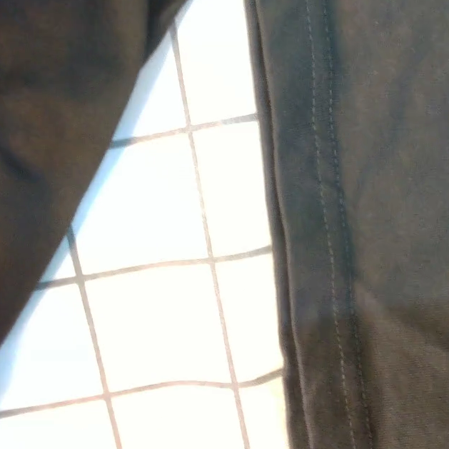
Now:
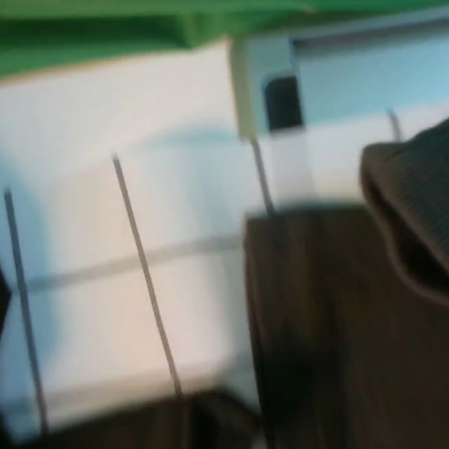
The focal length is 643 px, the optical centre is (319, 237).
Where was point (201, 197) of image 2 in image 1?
out of view
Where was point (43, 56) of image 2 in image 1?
out of view
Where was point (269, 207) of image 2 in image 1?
out of view
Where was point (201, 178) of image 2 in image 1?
out of view
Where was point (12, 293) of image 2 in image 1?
out of view
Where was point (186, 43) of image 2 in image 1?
out of view
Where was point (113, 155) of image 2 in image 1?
out of view
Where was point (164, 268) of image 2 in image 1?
out of view
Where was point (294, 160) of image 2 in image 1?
out of view
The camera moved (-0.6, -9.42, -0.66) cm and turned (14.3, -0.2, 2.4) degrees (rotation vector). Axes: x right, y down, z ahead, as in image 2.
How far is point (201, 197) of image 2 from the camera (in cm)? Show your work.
Match in image 1: out of view, so can't triangulate
Depth by eye ≈ 19.6 cm
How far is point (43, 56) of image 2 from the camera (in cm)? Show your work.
Match in image 1: out of view, so can't triangulate
Depth by eye ≈ 20.1 cm
